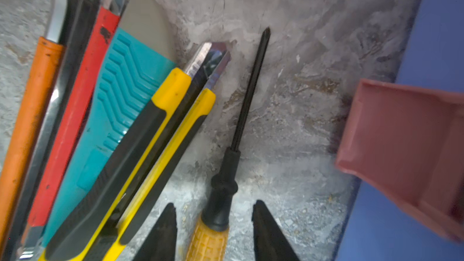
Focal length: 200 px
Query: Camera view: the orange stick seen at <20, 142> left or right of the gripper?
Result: Left
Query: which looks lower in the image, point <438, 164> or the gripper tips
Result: The gripper tips
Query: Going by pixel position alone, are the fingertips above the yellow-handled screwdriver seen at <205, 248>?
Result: Yes
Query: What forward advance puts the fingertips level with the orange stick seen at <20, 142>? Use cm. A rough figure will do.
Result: 3 cm
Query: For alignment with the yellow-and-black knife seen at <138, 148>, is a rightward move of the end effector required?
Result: No
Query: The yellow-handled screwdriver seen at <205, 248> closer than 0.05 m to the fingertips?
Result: Yes
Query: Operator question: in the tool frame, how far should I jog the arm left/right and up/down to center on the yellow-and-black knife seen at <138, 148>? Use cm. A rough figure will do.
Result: Left 3 cm, up 3 cm
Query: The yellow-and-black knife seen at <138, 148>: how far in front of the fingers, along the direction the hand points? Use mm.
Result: 8 mm
